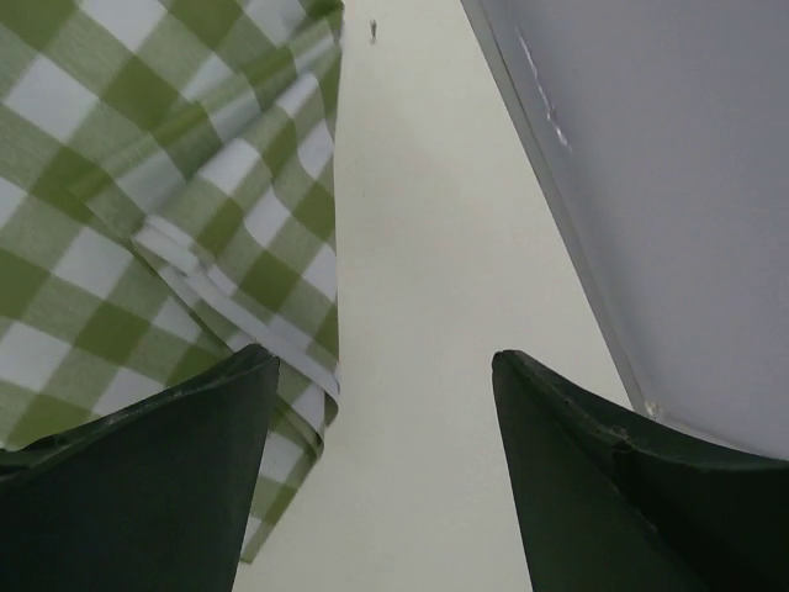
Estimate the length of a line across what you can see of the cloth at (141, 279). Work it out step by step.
Actual size ≈ 15.1 cm
Endpoints: (12, 279), (334, 279)
Size in pixels = 334 - 12 = 322 px
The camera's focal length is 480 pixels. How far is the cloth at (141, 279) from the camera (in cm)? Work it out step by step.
Distance = focal length × actual size / size in pixels = 480 × 15.1 / 322 = 22.5 cm
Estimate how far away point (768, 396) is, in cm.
48.1
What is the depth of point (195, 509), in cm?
8.5
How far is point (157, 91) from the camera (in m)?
0.210
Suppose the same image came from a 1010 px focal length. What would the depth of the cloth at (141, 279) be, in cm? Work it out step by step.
Distance = focal length × actual size / size in pixels = 1010 × 15.1 / 322 = 47.4 cm
